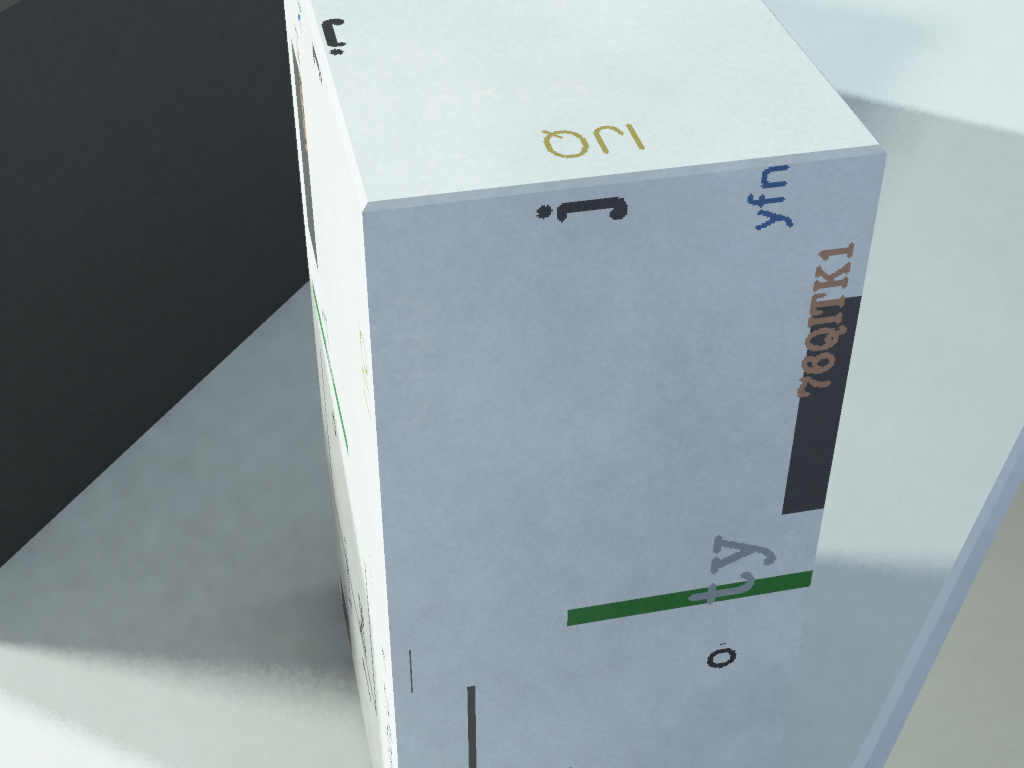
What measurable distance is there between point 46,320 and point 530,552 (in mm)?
167

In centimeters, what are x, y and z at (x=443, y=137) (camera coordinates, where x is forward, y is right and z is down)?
(18.6, -0.8, -3.0)

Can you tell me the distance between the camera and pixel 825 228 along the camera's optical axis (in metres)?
0.190

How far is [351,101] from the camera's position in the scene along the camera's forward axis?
193 mm

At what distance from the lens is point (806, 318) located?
19.8 cm

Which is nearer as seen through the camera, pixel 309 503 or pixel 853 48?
pixel 309 503

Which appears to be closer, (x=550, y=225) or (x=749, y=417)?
(x=550, y=225)

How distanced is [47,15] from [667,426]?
175 mm

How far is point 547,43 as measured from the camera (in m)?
0.206

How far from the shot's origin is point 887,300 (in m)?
0.434

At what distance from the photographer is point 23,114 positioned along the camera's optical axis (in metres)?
0.313

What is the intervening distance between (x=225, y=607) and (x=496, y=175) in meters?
0.188

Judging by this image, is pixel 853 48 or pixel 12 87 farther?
pixel 853 48

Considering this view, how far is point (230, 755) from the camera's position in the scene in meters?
0.309

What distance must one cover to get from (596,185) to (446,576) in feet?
0.206

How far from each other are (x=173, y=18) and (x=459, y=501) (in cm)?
18.7

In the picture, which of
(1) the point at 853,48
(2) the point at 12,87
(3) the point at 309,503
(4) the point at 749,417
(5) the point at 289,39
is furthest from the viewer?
(1) the point at 853,48

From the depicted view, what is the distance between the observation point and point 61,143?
32.6 centimetres

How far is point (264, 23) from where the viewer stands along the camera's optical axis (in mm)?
381

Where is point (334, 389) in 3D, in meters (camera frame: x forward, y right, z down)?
(0.266, -0.031, 0.001)

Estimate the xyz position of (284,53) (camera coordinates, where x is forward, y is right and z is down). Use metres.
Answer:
(0.393, -0.058, -0.084)

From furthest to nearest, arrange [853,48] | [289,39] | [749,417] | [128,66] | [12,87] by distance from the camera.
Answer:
1. [853,48]
2. [128,66]
3. [12,87]
4. [289,39]
5. [749,417]
